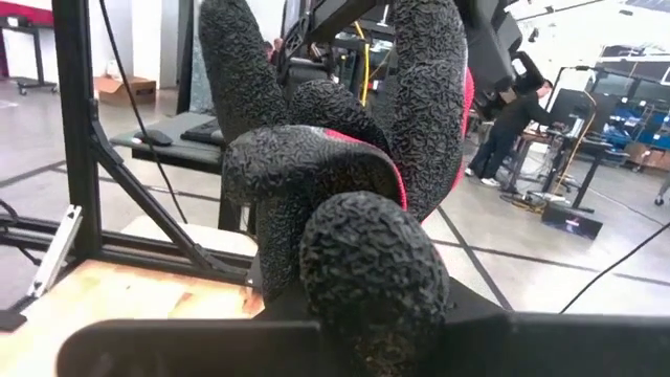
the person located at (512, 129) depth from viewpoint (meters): 4.5
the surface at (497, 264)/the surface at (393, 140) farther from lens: surface at (497, 264)
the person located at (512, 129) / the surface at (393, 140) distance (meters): 5.0
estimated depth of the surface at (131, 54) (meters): 5.4
